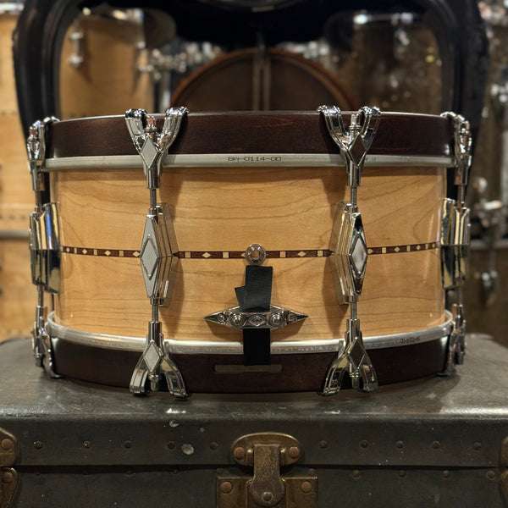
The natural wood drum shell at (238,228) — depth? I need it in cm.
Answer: 87.3
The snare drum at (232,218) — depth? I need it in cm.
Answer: 87.2
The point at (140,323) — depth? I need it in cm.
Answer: 90.4
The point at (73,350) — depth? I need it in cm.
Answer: 93.9
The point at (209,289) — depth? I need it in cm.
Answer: 88.2
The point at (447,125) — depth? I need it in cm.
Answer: 93.4
